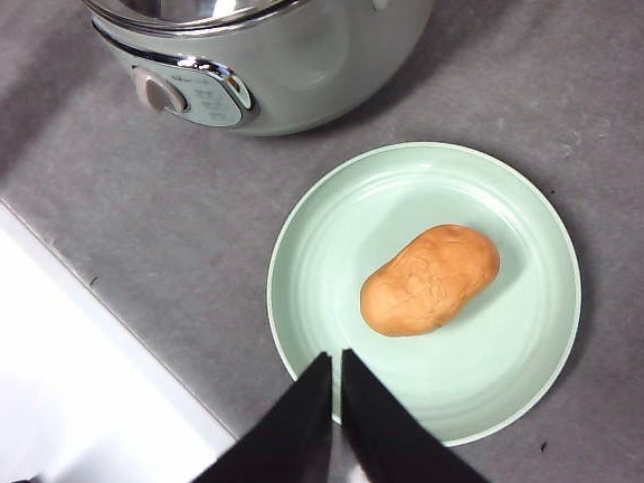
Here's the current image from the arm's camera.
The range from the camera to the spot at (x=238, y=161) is 0.41 m.
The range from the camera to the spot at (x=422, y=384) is 0.33 m.
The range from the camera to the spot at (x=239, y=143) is 0.42 m.
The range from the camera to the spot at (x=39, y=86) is 0.49 m.
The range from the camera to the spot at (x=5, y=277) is 0.44 m.
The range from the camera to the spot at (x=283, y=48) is 0.30 m.
